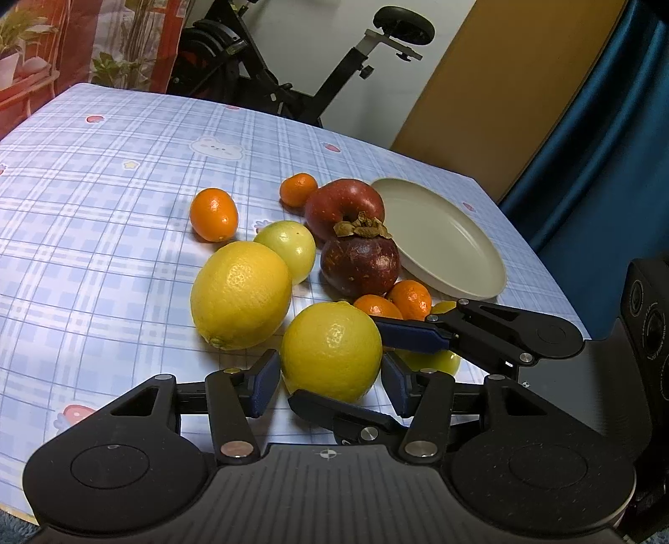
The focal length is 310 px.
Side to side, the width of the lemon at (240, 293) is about 5.2 cm.
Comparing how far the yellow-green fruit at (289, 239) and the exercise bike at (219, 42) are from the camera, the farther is the exercise bike.
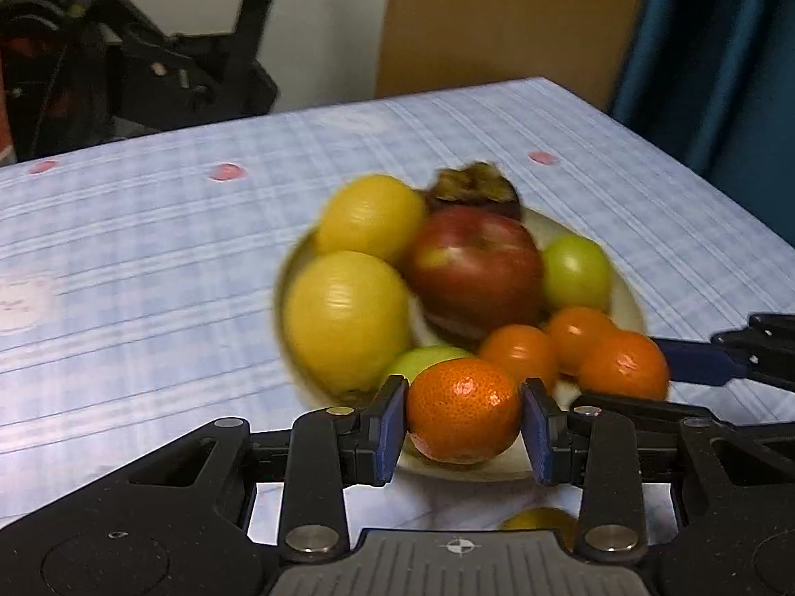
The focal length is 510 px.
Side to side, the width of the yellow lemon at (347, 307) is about 5.7 cm.
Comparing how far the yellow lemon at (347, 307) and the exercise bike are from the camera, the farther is the exercise bike.
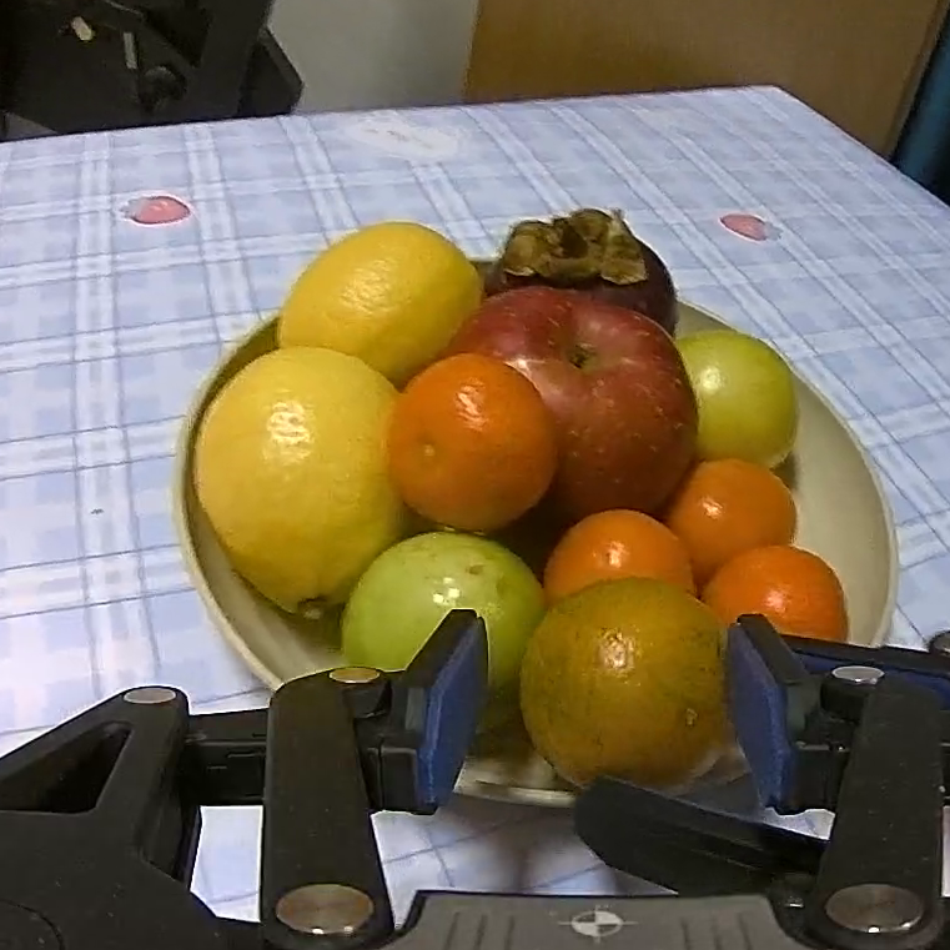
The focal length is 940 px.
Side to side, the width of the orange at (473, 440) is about 3.7 cm.
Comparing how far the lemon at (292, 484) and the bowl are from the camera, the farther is the bowl.
